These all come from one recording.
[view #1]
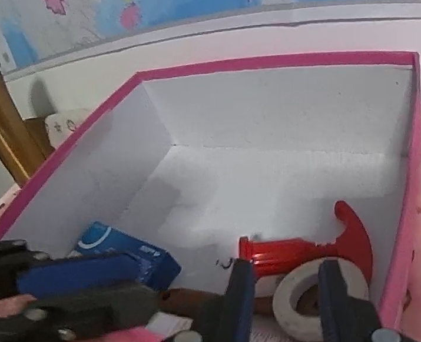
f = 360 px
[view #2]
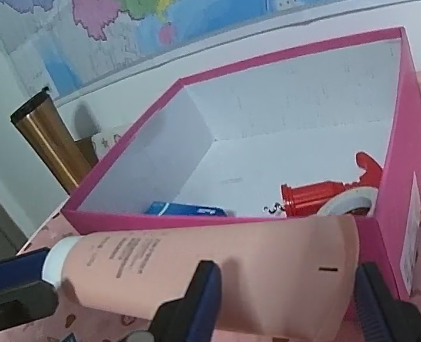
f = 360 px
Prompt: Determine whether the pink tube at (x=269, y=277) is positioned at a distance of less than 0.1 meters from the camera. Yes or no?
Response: no

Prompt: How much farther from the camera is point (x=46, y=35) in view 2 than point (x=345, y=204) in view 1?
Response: 0.357 meters

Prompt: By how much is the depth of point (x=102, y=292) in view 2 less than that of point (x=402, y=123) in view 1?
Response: 0.111 meters

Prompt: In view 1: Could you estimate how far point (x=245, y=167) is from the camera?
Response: around 0.368 meters

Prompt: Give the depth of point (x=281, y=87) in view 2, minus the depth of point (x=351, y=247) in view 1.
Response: 0.171 meters

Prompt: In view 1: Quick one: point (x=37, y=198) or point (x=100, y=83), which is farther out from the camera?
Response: point (x=100, y=83)

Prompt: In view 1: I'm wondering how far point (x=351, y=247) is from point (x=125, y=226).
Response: around 0.231 meters

